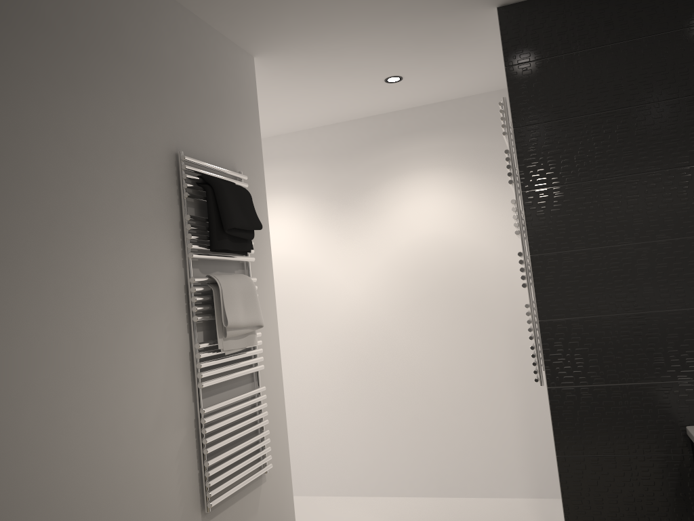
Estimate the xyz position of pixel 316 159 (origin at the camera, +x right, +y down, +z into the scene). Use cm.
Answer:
(-21, -58, 424)

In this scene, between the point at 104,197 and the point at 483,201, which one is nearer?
the point at 104,197

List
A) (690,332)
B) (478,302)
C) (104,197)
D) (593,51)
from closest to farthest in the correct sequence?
(104,197) < (690,332) < (593,51) < (478,302)

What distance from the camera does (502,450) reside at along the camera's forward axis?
12.2 feet

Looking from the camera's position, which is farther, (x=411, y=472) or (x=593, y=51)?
(x=411, y=472)

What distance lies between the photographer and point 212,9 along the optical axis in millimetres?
2463

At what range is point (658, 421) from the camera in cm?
238

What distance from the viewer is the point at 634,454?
2.40 m

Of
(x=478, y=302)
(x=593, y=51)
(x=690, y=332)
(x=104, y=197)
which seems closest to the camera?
(x=104, y=197)

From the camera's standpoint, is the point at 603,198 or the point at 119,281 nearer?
the point at 119,281

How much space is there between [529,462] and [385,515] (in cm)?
93

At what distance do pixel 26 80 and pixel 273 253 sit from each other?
2.76 metres

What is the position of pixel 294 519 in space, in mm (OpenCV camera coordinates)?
(-240, 1270, 2742)

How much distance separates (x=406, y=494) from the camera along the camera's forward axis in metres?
3.89

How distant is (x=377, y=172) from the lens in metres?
4.08

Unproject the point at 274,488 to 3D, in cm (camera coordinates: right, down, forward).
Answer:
(-31, 107, 261)

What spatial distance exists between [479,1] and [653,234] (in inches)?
48.5

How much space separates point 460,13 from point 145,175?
1602 mm

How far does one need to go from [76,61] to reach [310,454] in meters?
3.12

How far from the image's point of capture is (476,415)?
377 centimetres

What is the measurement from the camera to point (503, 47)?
267 centimetres

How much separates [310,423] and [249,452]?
183 centimetres

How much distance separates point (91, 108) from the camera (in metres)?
1.83
